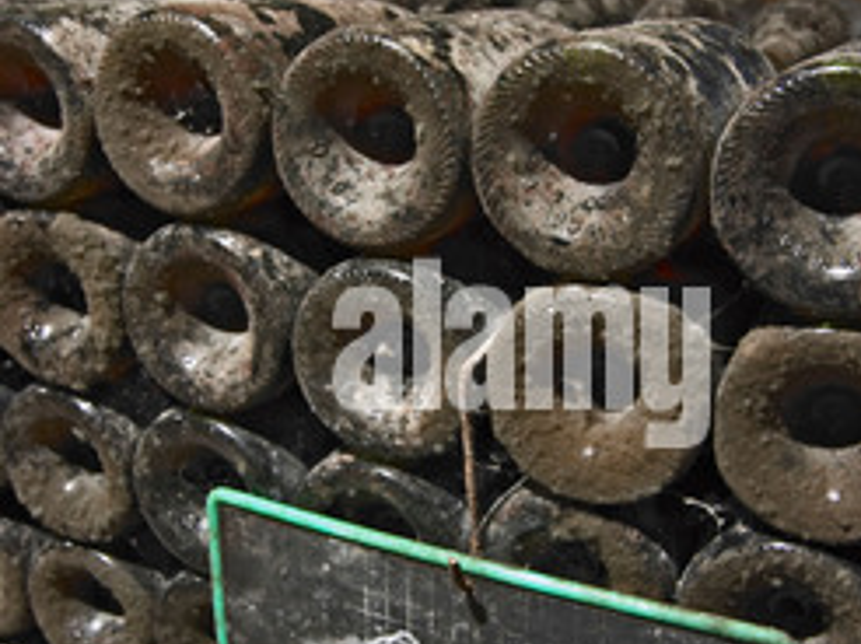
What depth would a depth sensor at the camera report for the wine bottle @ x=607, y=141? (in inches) 24
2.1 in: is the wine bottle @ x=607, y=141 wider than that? Yep
